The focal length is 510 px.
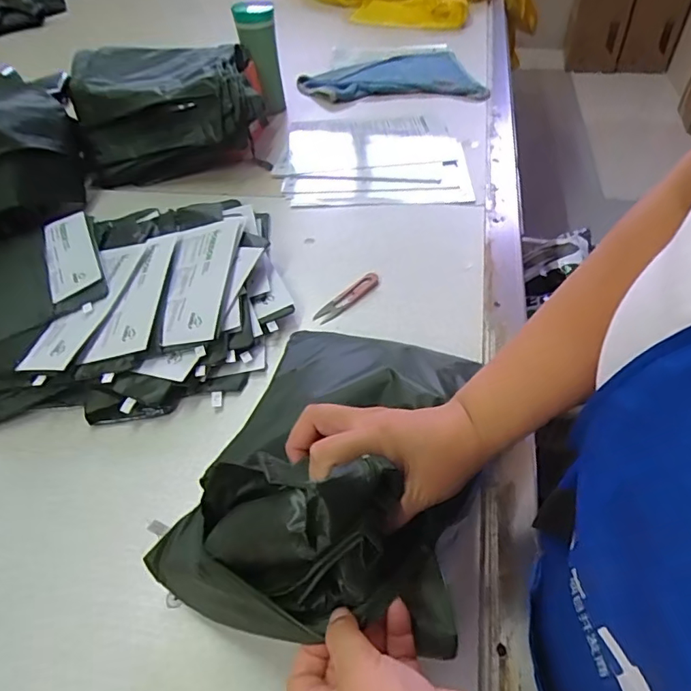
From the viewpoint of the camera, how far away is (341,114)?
41.55 inches

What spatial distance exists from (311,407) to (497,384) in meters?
0.128

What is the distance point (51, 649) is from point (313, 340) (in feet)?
1.124

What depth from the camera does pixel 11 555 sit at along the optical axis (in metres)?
0.444

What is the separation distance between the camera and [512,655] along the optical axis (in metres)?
0.365

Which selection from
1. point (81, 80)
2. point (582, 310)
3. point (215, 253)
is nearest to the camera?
point (582, 310)

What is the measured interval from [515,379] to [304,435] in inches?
5.77

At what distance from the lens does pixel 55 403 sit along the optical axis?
21.44 inches

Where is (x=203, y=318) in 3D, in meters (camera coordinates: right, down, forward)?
(-0.158, -0.030, 0.568)

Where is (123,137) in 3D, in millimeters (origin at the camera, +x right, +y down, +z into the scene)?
(-362, -339, 836)

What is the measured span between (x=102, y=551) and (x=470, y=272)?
0.518 m

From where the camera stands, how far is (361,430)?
326 mm

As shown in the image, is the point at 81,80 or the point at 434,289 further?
the point at 81,80

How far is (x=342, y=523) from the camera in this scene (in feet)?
0.925

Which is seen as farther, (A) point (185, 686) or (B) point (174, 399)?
(B) point (174, 399)

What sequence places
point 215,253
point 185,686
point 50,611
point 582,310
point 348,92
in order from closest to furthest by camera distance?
point 582,310, point 185,686, point 50,611, point 215,253, point 348,92

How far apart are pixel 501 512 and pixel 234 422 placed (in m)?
0.271

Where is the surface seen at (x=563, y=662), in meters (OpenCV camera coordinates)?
(0.132, 0.192, 0.305)

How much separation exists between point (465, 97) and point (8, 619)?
3.864 ft

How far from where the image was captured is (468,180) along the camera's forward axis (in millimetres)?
860

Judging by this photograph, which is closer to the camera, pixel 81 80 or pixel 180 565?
pixel 180 565

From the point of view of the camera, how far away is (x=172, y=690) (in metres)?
0.365

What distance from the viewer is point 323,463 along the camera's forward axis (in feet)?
1.004
